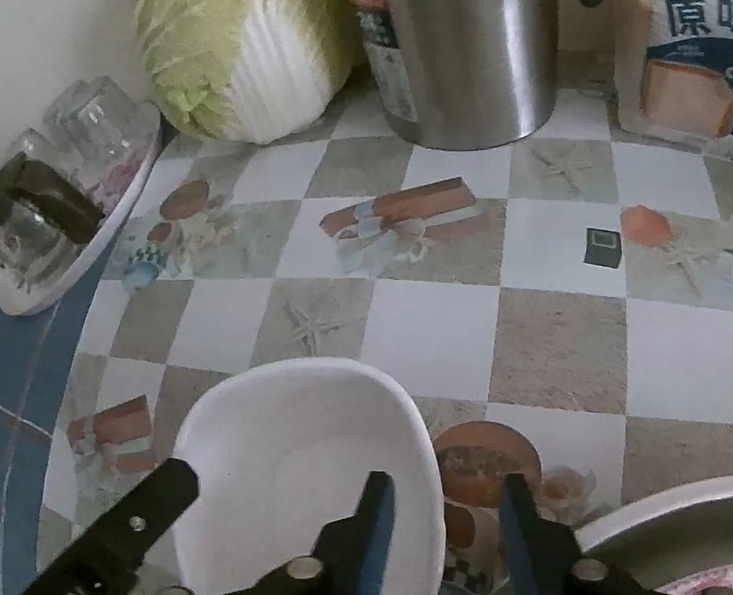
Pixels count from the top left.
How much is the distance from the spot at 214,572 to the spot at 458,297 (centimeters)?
approx. 17.6 centimeters
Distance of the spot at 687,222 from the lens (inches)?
approx. 8.2 inches
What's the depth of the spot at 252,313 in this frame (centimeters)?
approx. 26.4 centimeters
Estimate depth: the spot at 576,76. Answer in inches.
approx. 11.6 inches
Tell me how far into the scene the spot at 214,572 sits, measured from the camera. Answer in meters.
approx. 0.150 meters
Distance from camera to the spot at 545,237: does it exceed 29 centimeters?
no
